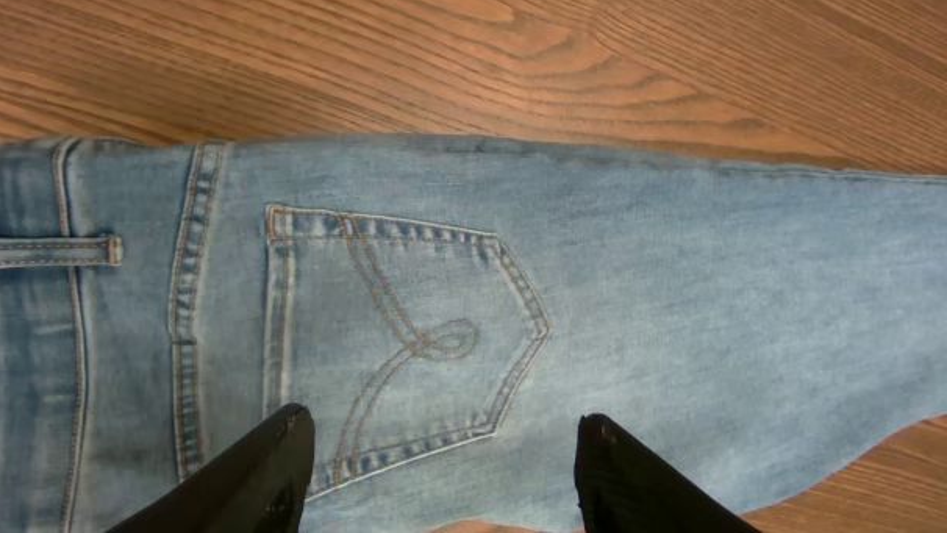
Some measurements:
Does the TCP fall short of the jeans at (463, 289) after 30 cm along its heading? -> no
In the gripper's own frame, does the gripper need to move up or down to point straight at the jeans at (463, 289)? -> down
